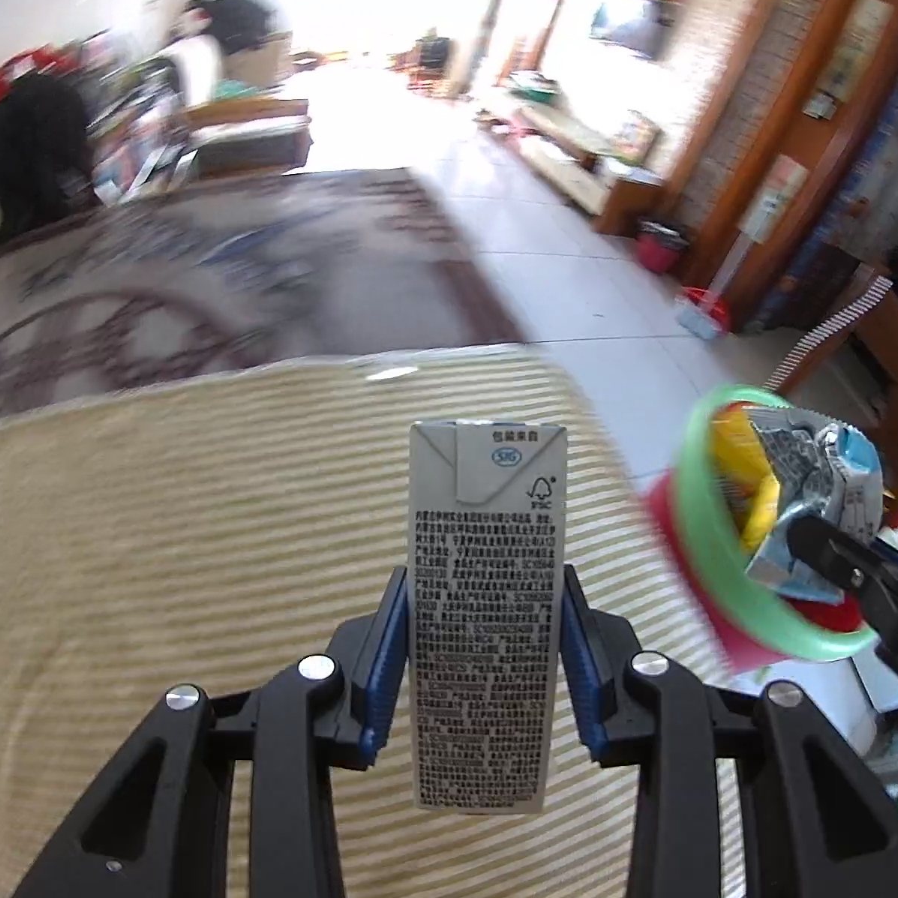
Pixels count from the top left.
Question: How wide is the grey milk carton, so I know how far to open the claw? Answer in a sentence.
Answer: From the image, the width of the grey milk carton is estimated at 3.2 cm.

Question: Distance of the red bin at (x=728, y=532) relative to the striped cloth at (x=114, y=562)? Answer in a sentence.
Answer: A straight line from the striped cloth to the red bin would be 38.0 cm long.

